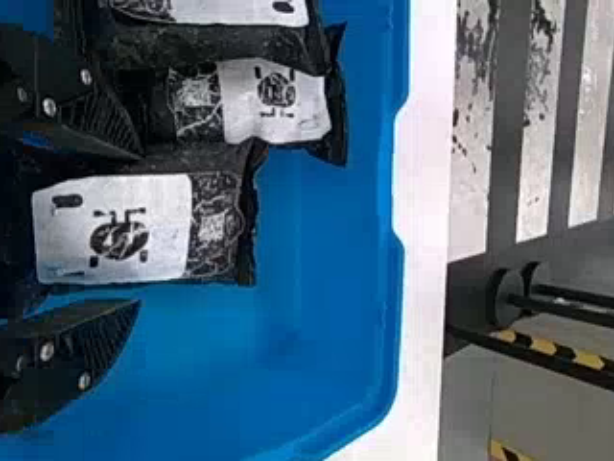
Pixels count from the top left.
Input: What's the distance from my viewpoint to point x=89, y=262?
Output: 17.4 cm.
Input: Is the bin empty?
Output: No, there are packages in it.
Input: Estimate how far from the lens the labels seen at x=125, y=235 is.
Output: 17.7 cm.
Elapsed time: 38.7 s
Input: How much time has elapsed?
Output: 38.7 seconds have elapsed.
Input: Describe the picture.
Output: A black two-jawed gripper reaches into a blue bin holding black packages with white printed labels, with a striped surface and black bars off to the right.
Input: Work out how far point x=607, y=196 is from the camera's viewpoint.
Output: 325.2 cm.
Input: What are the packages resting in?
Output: They are in a blue bin with a white outer rim.
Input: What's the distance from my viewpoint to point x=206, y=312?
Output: 26.7 cm.
